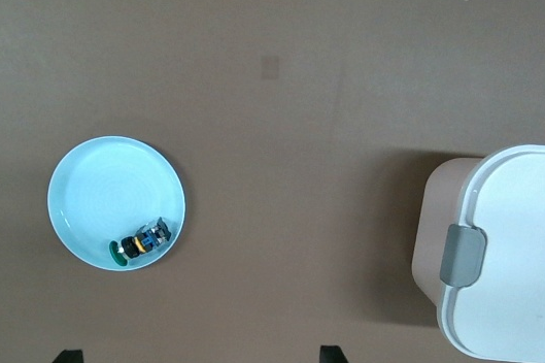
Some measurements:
Moving straight along its axis, the tool tip reaches the level of the blue plate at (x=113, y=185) after 38 centimetres.
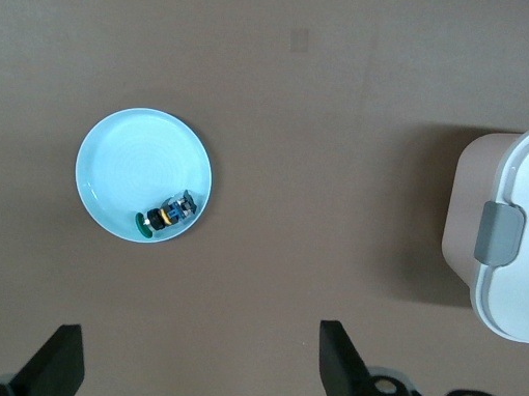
Moving straight along its axis, the tool tip reaches the level of the blue plate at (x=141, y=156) after 39 centimetres.
